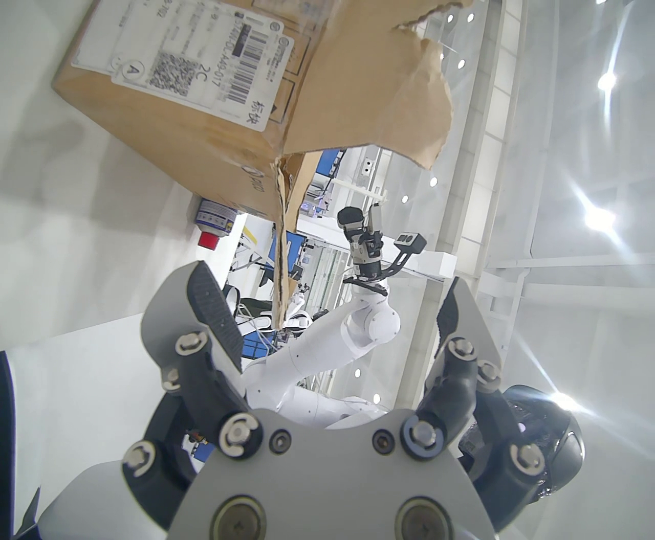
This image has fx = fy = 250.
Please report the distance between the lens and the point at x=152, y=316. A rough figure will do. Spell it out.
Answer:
Eight centimetres
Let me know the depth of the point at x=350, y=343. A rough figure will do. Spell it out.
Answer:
Fifty-two centimetres
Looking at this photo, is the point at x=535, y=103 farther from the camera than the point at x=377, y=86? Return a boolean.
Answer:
True
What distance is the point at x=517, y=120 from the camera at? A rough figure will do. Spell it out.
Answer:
Four hundred ninety-six centimetres
